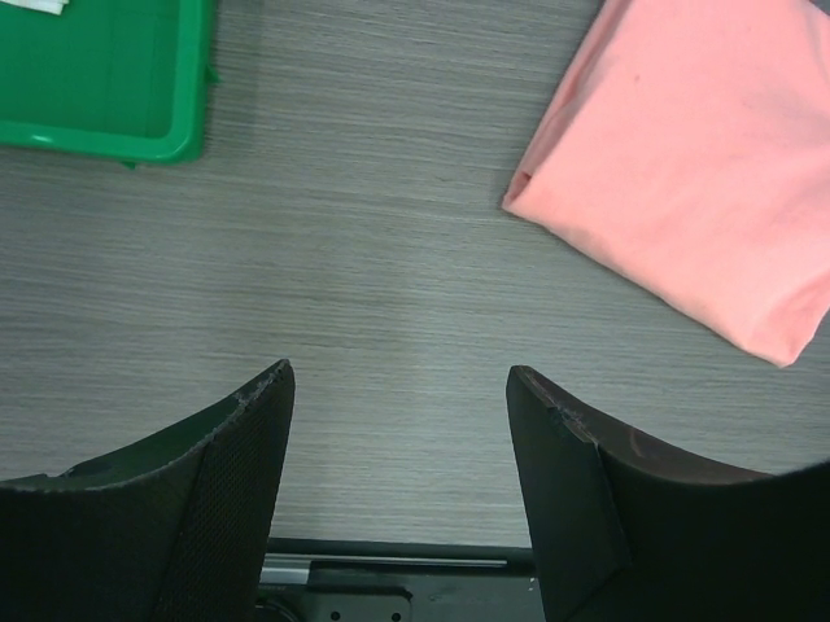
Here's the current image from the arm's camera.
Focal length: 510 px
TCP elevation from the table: 18.9 cm
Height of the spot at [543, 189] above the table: 3.8 cm
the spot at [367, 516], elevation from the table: 0.0 cm
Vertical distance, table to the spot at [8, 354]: 0.0 cm
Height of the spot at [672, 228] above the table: 2.0 cm
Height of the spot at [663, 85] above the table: 1.8 cm
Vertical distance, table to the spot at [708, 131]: 1.6 cm
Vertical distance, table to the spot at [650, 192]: 2.6 cm
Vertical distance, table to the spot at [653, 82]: 1.8 cm
